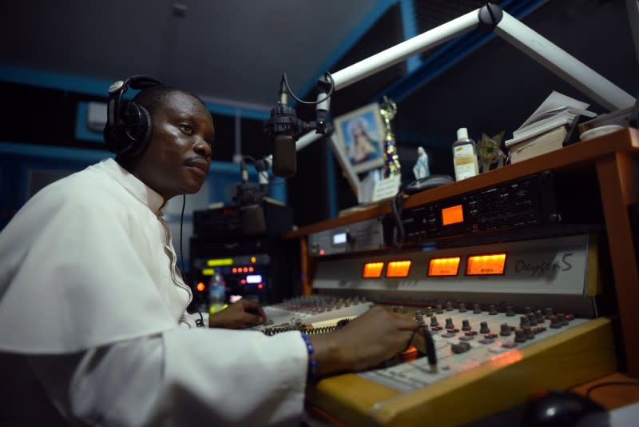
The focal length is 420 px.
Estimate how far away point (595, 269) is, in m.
0.783
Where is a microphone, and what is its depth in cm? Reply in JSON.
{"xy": [292, 127], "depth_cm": 106.9}
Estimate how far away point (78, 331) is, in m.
0.571
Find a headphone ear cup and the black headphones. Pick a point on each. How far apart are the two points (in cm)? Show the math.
Headphone ear cup: at (136, 129), depth: about 94.4 cm
Black headphones: at (128, 118), depth: about 95.3 cm
Offset across the image: about 3.5 cm
Depth offset = 95.3 - 94.4 = 0.9 cm
Total distance = sqrt(offset across the image^2 + depth offset^2) = sqrt(3.5^2 + 0.9^2) = 3.6 cm
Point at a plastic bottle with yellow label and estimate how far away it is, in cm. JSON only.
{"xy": [464, 156], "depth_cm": 112.1}
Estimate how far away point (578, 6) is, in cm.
119.0
